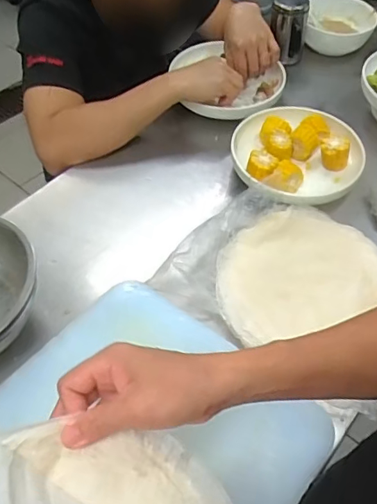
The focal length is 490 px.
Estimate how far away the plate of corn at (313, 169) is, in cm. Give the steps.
Edges: (231, 156), (365, 156)
Physical span: about 22.6 cm
Span in pixels = 365 - 231 = 134 px
Distance = focal length * physical span / span in pixels = 490 * 22.6 / 134 = 82.6 cm
